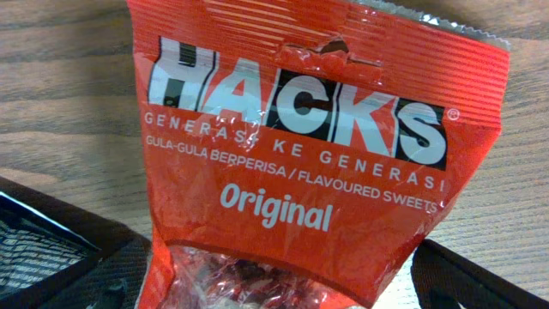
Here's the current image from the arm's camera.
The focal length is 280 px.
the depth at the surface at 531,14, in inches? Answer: Close to 3.6 in.
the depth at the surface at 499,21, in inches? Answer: Close to 3.6 in.
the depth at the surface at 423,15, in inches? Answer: Close to 3.5 in.
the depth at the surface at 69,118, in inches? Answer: Close to 4.0 in.
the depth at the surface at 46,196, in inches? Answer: Close to 4.4 in.
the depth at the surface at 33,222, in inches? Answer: Close to 4.1 in.
